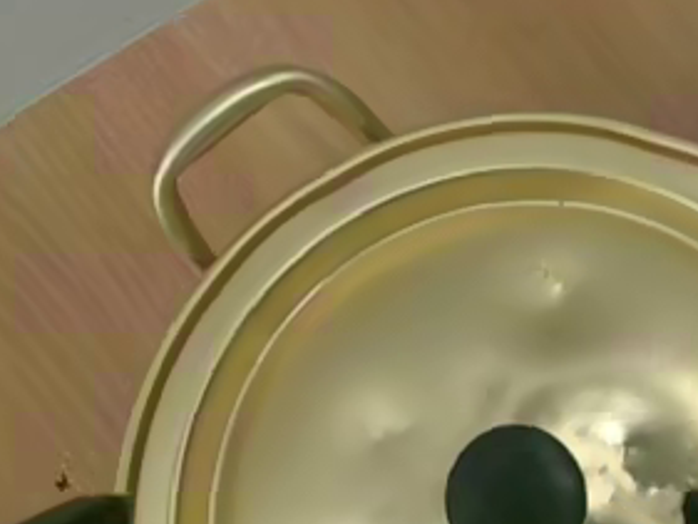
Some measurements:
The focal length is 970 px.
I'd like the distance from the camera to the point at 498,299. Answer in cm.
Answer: 20.5
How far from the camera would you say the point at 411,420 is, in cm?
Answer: 19.8
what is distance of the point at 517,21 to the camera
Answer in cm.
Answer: 30.4
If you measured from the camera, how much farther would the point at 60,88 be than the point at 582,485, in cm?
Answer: 16.8
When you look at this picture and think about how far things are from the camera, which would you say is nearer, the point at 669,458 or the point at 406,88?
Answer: point at 669,458
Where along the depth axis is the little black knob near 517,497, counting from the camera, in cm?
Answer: 16.2
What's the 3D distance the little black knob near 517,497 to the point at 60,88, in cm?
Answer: 23.1
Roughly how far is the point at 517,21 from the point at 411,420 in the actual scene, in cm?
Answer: 15.8
